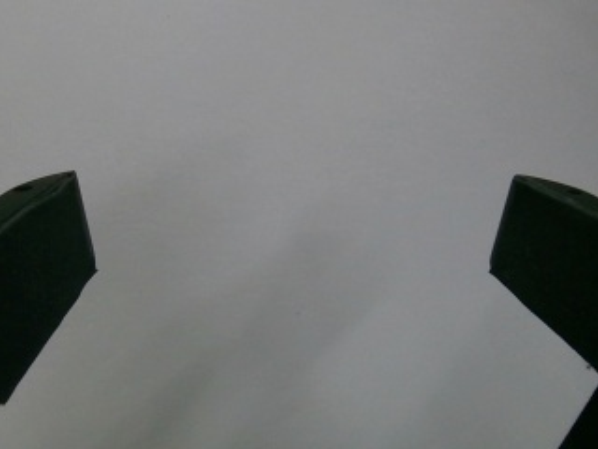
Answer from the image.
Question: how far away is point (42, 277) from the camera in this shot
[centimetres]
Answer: 7.1

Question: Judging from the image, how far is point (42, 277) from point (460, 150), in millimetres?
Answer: 216

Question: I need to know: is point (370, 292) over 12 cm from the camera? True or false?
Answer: True.

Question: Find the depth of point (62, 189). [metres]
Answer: 0.077

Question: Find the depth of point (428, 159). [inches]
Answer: 8.8

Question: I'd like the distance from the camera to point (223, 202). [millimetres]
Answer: 191

